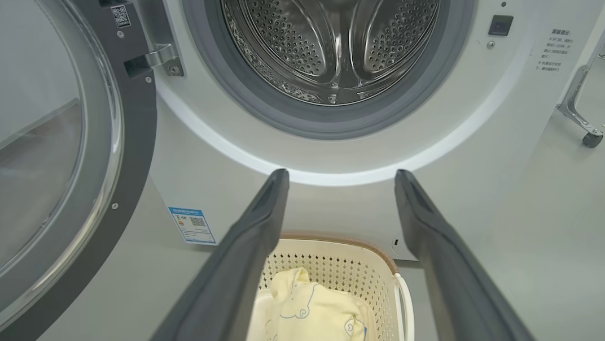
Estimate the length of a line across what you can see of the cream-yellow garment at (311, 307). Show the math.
Real size ~ 16.2 cm
Endpoints: (268, 307), (368, 307)
Apparent size = 368 - 268 = 100 px
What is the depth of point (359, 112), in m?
0.394
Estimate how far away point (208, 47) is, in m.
0.340
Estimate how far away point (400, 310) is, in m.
0.369
